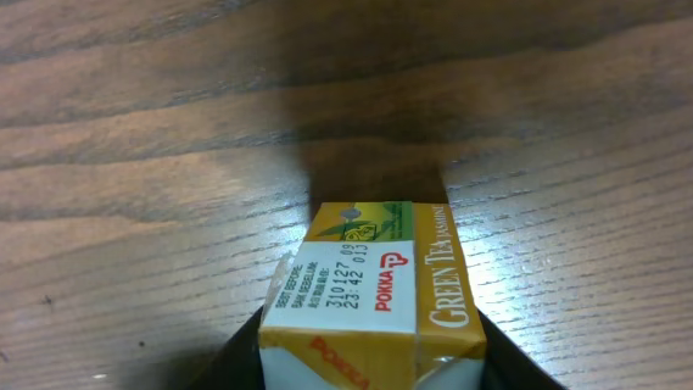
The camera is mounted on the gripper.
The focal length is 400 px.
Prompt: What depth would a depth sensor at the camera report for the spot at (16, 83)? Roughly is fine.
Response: I'd say 5 inches.

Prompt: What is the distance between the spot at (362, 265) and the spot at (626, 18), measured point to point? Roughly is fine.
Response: approx 3 inches

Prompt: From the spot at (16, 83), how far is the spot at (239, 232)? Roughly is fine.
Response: ~3 inches

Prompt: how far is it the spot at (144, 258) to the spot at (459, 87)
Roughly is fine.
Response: About 4 inches.

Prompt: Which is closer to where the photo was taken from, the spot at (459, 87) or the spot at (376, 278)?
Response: The spot at (376, 278) is closer.

